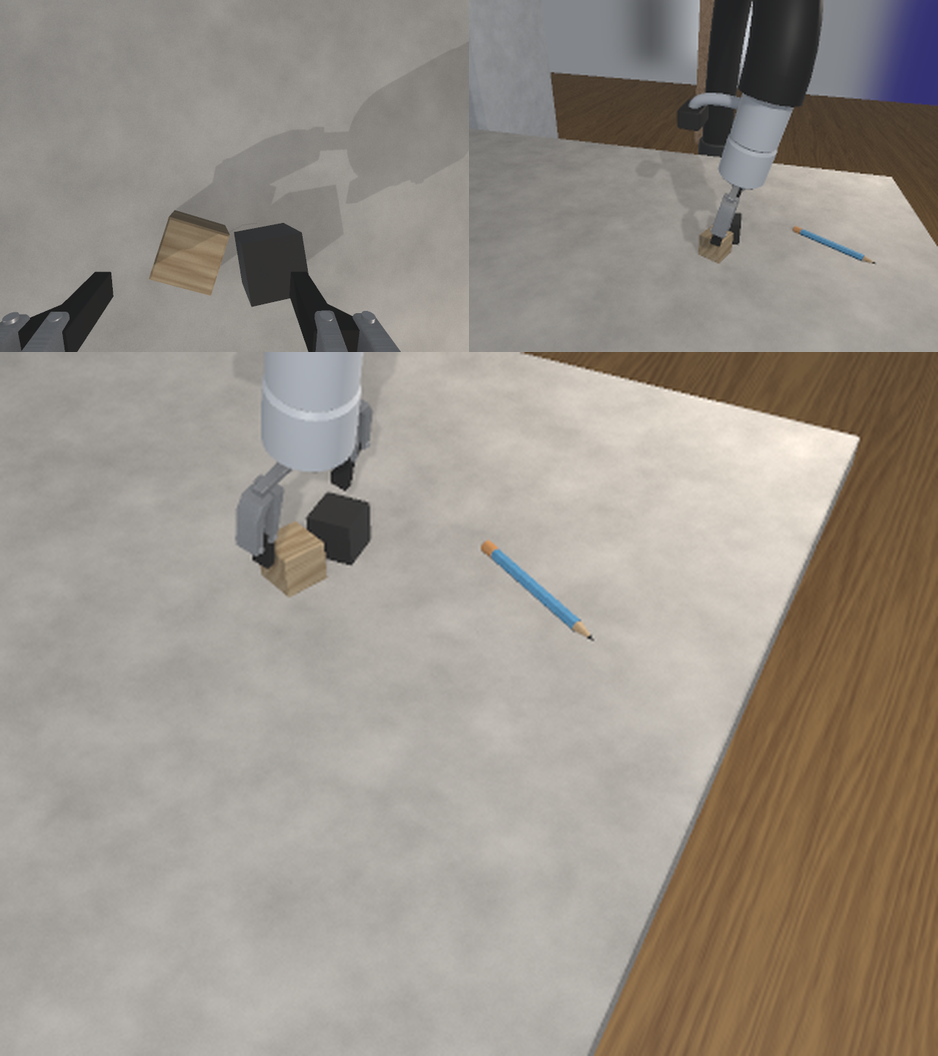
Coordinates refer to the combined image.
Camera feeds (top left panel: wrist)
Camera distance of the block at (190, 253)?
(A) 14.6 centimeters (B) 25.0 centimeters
(A) 14.6 centimeters
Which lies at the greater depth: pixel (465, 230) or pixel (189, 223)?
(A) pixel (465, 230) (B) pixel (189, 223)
(A) pixel (465, 230)
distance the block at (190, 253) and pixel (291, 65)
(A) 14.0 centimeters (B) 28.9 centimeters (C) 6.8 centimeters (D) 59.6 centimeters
(A) 14.0 centimeters
